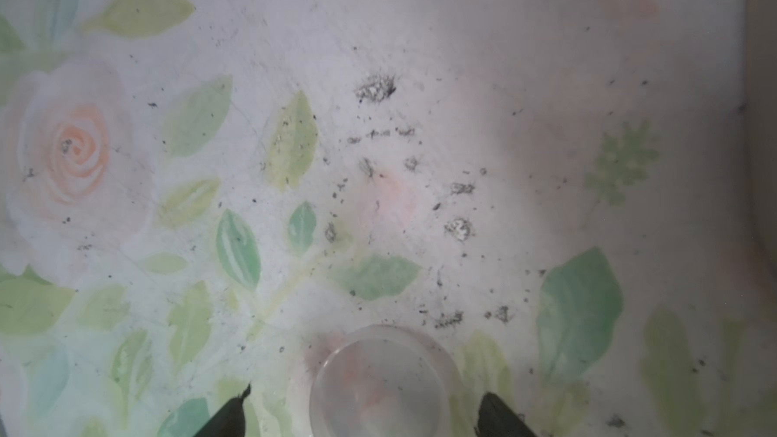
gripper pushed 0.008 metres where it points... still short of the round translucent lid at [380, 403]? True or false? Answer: True.
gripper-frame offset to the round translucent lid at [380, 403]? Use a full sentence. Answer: You'd move 0.008 metres to the right, 0.022 metres down and 0.019 metres forward.
